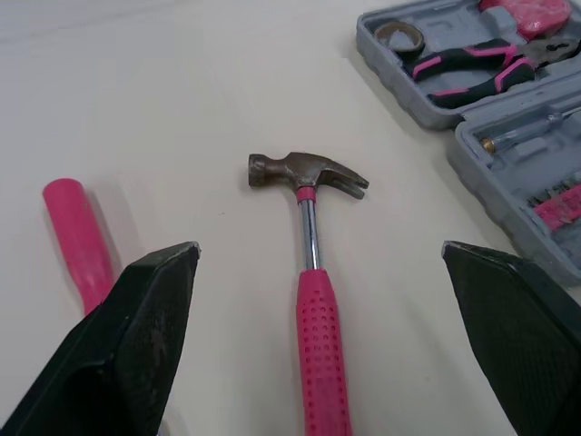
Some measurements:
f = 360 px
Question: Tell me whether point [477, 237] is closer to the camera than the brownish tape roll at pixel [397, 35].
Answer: Yep.

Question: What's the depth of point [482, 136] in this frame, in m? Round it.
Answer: About 0.23 m from the camera.

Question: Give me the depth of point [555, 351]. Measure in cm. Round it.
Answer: 6 cm from the camera.

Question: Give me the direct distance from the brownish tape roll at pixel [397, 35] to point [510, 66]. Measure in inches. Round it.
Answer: About 3 in, straight-line.

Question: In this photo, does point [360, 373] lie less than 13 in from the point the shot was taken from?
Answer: Yep.

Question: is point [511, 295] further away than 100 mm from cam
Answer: Nope.

